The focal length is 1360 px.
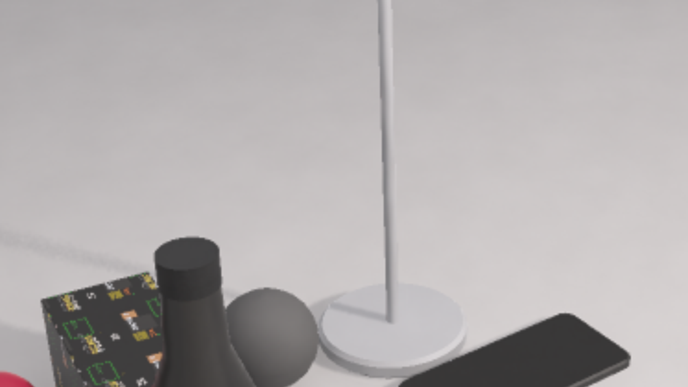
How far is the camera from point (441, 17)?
1535 millimetres

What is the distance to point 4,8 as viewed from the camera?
1596 millimetres

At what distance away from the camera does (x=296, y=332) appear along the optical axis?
0.899 m

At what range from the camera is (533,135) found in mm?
1263
